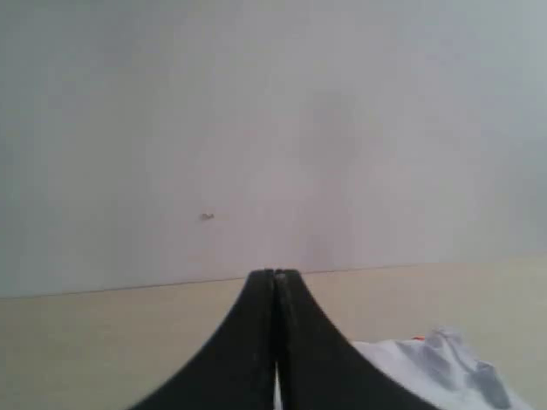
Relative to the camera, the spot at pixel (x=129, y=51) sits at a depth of 22.7 in.
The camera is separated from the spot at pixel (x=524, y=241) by 37.4 in.
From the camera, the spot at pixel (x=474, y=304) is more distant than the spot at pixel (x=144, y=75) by 6.6 in.
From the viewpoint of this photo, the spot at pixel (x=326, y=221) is 30.8 in away.
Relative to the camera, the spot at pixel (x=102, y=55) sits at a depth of 22.4 in.
